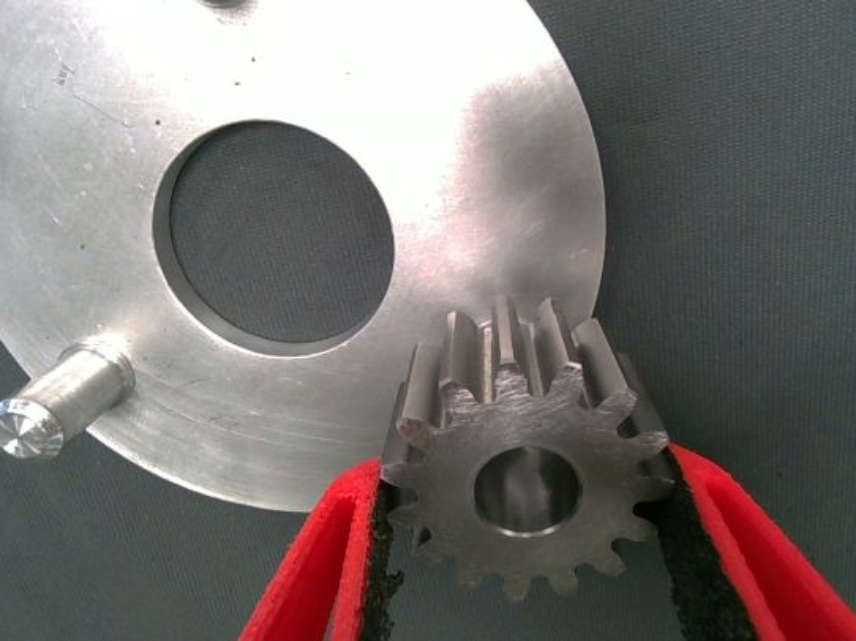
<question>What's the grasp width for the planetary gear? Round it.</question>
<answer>4 cm</answer>
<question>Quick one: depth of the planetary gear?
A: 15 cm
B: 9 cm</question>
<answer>B</answer>
